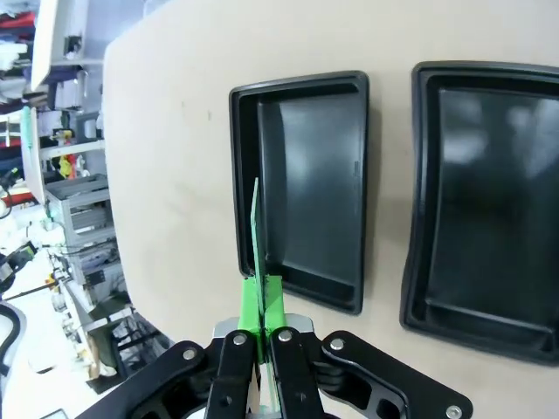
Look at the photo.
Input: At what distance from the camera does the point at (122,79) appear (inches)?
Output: roughly 19.1 in
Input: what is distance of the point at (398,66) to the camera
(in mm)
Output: roughly 209 mm
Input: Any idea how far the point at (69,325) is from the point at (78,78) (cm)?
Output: roughly 285.0 cm
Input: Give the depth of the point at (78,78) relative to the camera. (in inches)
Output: roughly 116.9 in
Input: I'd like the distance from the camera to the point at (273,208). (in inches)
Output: roughly 12.3 in
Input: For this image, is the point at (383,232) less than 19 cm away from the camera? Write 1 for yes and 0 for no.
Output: 0
